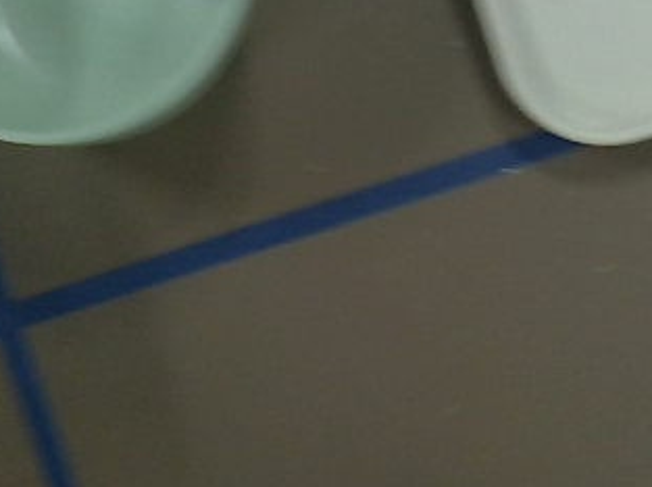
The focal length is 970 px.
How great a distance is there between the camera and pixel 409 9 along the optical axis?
0.35 metres

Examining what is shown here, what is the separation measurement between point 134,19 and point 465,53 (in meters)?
0.12

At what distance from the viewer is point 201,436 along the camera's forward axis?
0.33 meters

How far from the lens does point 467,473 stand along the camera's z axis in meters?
0.33

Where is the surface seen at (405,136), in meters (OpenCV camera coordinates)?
(0.028, -0.037, 0.340)

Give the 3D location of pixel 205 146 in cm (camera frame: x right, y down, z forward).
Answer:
(-4.2, -3.3, 34.3)

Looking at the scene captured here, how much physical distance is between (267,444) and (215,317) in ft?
0.16

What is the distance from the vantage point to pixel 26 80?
343 millimetres

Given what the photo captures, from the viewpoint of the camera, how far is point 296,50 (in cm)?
34.7

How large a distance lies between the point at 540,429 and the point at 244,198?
13.0 centimetres

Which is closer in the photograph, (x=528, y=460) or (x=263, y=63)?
(x=528, y=460)

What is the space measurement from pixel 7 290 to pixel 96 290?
32 mm

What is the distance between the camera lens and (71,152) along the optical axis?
346 mm

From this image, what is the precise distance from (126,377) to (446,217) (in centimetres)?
12.5

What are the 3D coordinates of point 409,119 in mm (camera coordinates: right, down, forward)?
(29, -43, 341)

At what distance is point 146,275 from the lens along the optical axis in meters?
0.34

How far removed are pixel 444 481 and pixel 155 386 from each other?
0.346 feet

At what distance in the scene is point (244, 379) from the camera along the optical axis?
33.4 cm

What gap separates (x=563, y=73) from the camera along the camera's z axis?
338mm
